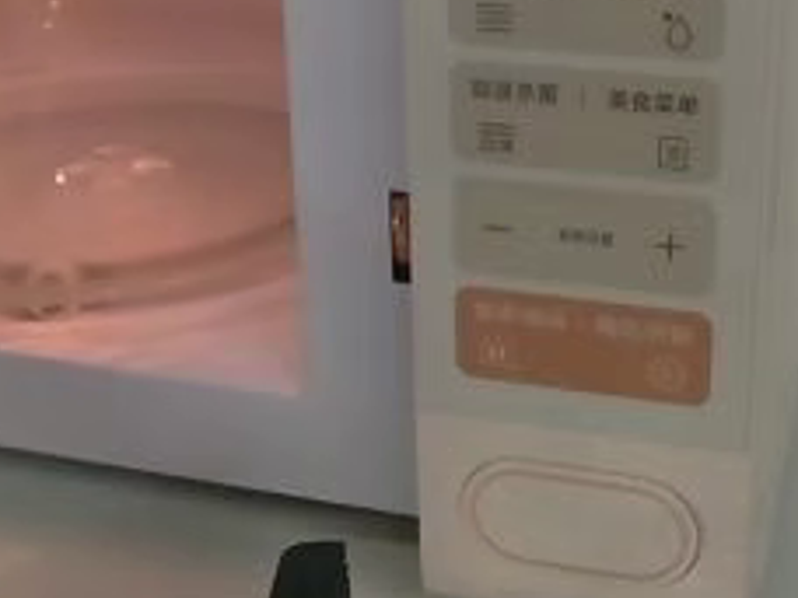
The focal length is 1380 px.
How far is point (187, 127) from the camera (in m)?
0.569
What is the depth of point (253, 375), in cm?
37.2
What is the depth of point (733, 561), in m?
0.323
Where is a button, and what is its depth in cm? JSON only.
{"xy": [579, 519], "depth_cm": 32.9}
